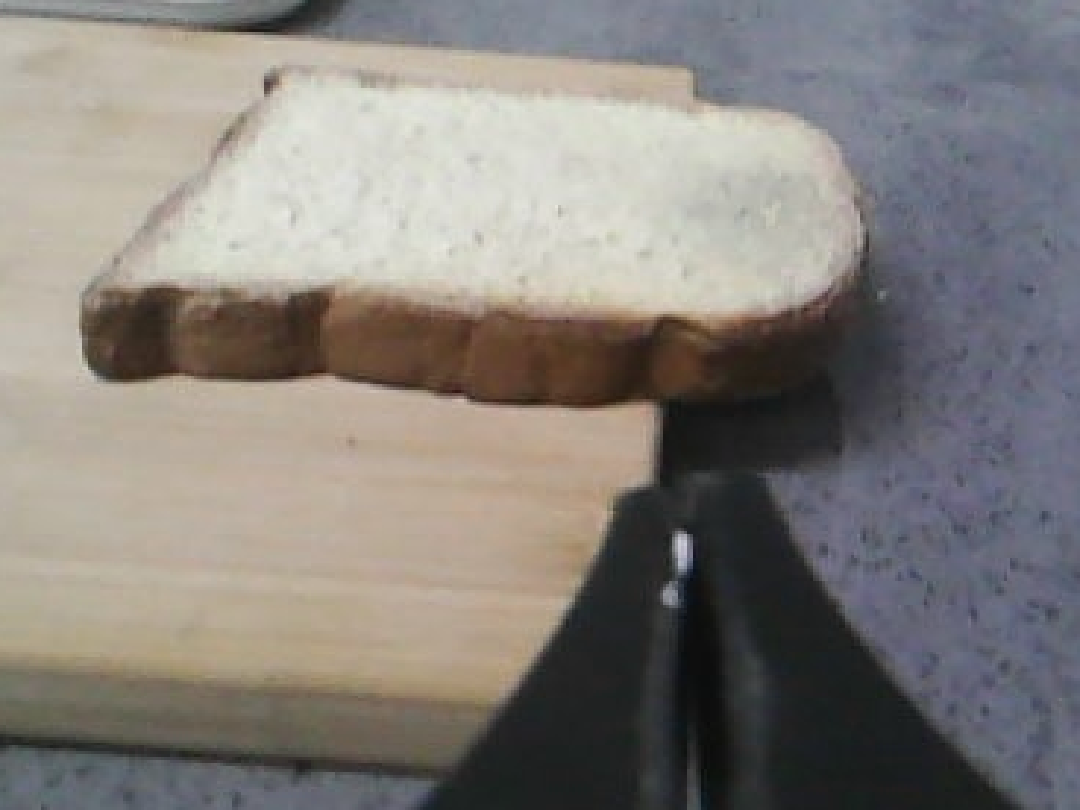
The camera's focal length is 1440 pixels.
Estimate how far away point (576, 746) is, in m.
0.076
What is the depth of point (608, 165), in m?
0.310
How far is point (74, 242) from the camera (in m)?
0.303
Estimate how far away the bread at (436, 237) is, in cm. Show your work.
Real size ≈ 13.6 cm
Endpoints: (150, 220), (861, 263)
Size in pixels = sqrt((861 - 150)^2 + (263 - 220)^2) = 712 px
Distance from the camera = focal length * real size / size in pixels = 1440 * 13.6 / 712 = 27.5 cm
